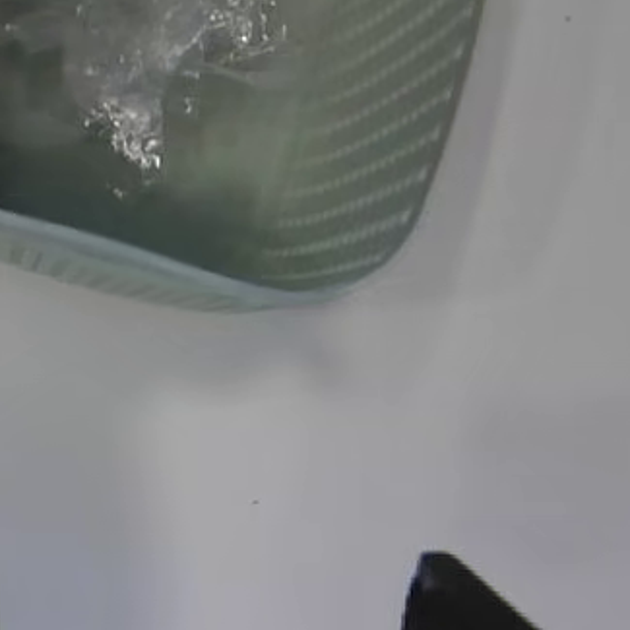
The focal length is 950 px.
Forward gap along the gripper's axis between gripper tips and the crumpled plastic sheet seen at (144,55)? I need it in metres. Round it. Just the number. 0.18
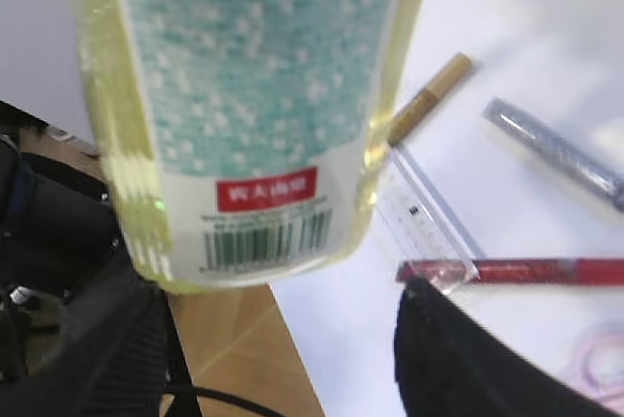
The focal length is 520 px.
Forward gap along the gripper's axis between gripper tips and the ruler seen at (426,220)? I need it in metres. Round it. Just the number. 0.20
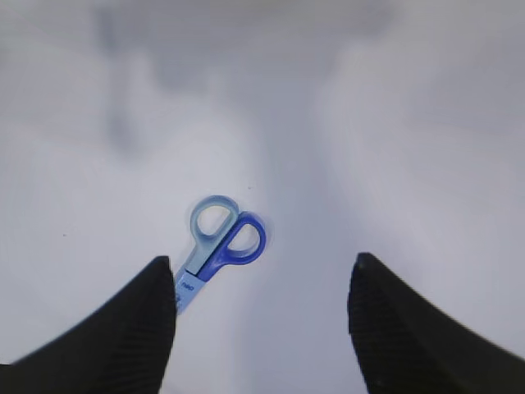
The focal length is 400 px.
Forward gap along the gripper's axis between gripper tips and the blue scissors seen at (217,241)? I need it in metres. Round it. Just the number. 0.13
